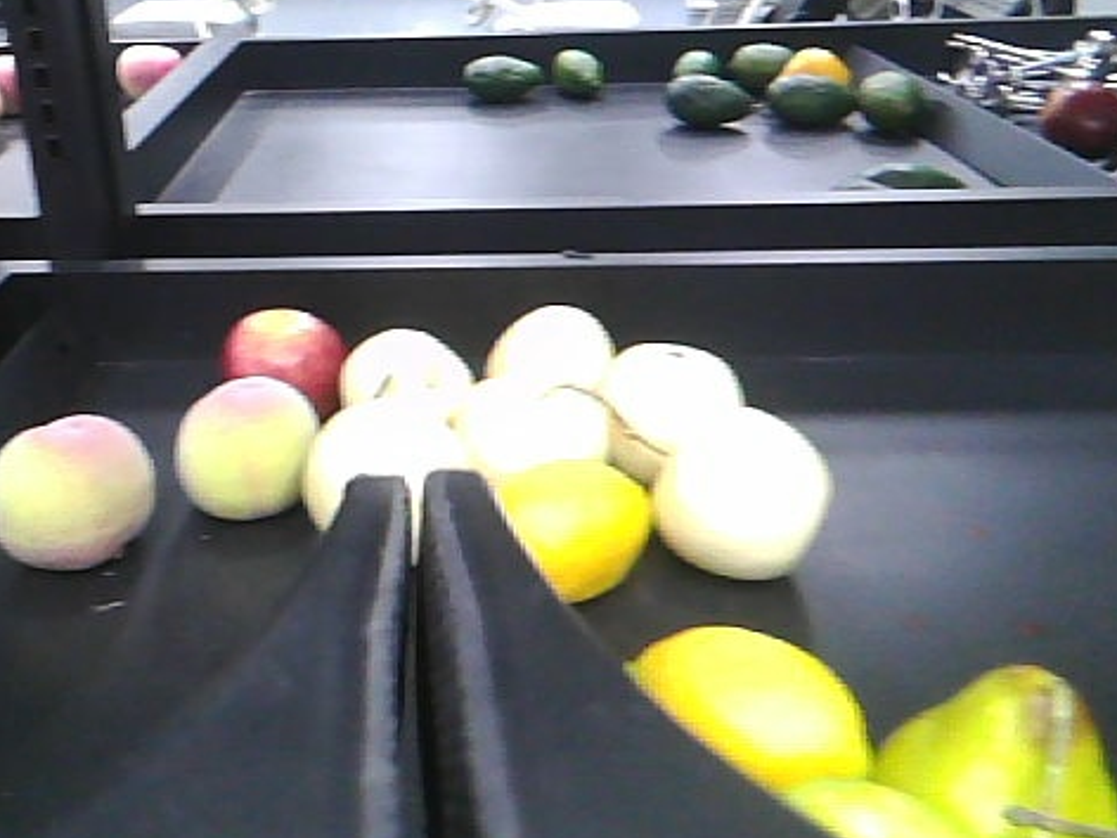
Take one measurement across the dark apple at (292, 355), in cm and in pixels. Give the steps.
Physical size ~ 6.8 cm
Edges: (231, 329), (336, 374)
Size in the image = sqrt((336 - 231)**2 + (374 - 329)**2) = 114 px
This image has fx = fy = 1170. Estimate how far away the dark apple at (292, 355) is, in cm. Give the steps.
Distance from the camera = focal length * physical size / size in the image = 1170 * 6.8 / 114 = 69.8 cm
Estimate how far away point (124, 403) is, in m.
0.77
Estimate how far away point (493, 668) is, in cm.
8.1
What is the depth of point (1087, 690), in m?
0.49
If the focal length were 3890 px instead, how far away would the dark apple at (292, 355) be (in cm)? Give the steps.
Distance from the camera = focal length * physical size / size in the image = 3890 * 6.8 / 114 = 232.0 cm
